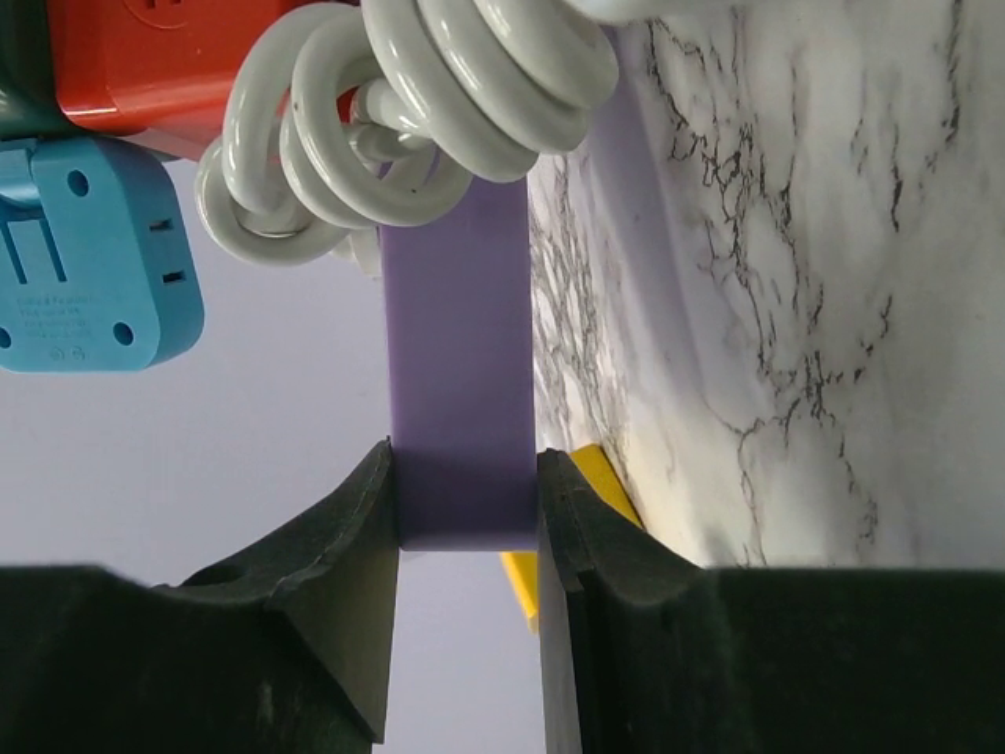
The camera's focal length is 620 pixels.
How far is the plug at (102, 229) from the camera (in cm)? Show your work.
Physical size ~ 5.8 cm
Edges: (102, 139), (102, 371)
Apparent size = 371 - 139 = 232 px
Distance = focal length * physical size / apparent size = 620 * 5.8 / 232 = 15.5 cm
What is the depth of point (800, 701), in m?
0.030
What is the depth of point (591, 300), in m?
0.225
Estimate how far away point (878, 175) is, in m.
0.084
